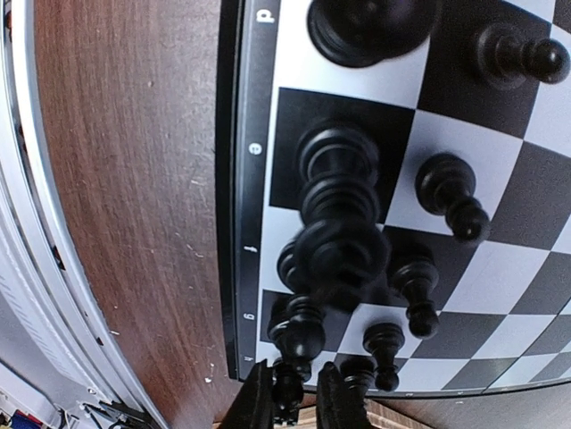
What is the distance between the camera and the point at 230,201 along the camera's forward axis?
0.080m

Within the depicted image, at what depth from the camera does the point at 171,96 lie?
3.30 inches

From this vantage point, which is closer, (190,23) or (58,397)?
(190,23)

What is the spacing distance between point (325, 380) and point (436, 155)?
67 millimetres

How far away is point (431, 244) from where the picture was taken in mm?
80

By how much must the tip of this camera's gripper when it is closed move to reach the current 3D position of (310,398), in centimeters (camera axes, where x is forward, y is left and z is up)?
(7.7, -1.1, -6.4)

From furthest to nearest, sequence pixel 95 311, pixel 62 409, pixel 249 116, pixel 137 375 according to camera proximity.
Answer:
1. pixel 62 409
2. pixel 137 375
3. pixel 95 311
4. pixel 249 116

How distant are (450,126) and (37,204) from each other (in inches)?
6.96

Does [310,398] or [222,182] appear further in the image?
[310,398]

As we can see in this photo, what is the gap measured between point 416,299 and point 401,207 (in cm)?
2.5

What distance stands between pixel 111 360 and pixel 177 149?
0.672 feet

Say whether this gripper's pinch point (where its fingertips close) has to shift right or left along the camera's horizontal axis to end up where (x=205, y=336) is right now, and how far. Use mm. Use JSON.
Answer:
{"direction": "left", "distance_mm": 46}

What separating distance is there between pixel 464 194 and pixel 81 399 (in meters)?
0.476

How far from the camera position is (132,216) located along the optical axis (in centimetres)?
11.0

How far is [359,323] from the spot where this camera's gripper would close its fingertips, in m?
0.029

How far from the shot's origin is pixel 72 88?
8.4 cm

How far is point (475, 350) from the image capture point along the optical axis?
105 millimetres

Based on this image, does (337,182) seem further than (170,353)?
No

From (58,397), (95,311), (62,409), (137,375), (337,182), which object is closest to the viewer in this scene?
(337,182)

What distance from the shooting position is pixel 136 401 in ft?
0.796

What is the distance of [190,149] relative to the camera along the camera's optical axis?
9.2 cm

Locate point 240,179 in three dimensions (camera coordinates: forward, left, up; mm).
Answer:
(77, 13, 8)

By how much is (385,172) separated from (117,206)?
3.97 inches

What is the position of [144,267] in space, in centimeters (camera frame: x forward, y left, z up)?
(12.5, 6.6, -2.5)

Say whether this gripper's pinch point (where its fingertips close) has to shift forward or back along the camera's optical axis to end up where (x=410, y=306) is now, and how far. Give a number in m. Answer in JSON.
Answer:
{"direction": "back", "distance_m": 0.019}

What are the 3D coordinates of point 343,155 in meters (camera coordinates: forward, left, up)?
(0.060, -0.011, 0.012)

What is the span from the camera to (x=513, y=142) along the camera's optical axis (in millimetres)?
61
